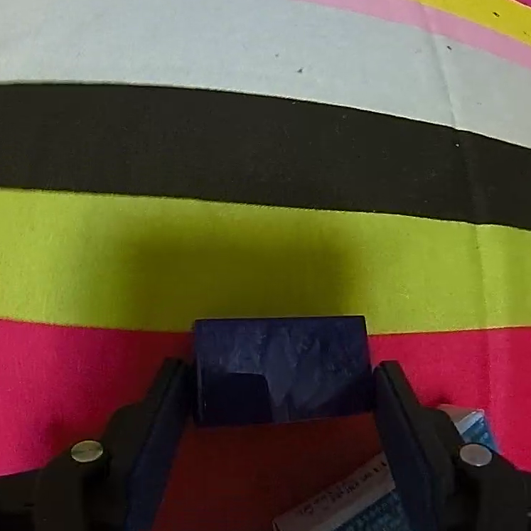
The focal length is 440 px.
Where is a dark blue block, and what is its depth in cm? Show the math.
Position in the image: (281, 369)
Endpoints: (194, 373), (371, 369)
Size in the image = √((371 − 194)² + (373 − 369)²) = 177 px
Actual size ≈ 4.6 cm
Distance from the camera = focal length × actual size / size in the image = 440 × 4.6 / 177 = 11.4 cm
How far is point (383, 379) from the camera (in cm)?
10.4
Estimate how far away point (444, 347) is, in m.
0.148
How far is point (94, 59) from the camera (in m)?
0.145
